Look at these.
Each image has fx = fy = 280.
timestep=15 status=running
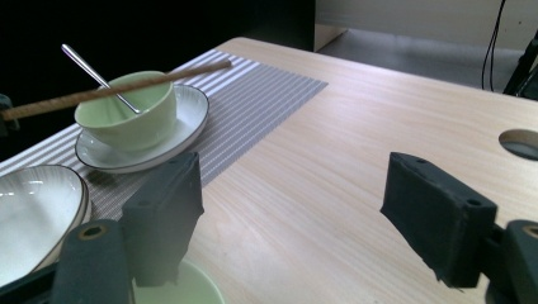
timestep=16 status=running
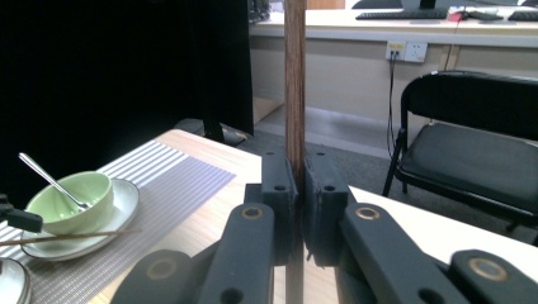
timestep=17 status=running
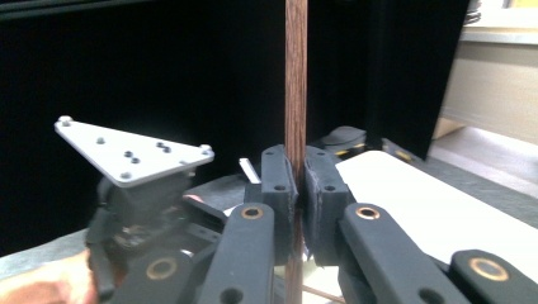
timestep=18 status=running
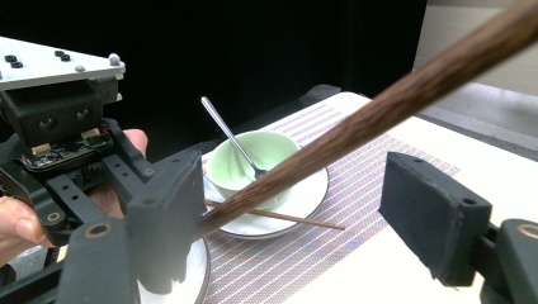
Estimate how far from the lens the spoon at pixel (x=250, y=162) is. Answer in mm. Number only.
387
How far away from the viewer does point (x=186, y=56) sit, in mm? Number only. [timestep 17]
1123
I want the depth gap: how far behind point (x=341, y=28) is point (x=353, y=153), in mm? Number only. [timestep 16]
316
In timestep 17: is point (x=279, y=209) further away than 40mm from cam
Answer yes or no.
yes
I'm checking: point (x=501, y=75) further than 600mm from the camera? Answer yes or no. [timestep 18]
yes
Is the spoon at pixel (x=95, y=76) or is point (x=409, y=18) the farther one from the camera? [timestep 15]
point (x=409, y=18)
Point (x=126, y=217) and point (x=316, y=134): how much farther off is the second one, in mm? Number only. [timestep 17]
1618
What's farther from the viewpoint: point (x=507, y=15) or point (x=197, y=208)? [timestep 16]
point (x=507, y=15)
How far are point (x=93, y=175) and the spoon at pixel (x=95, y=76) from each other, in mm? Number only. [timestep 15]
137
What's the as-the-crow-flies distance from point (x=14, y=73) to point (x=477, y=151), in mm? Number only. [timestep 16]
1746
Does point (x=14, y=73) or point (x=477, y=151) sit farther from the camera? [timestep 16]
point (x=14, y=73)
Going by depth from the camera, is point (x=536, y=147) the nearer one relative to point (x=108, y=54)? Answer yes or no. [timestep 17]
no
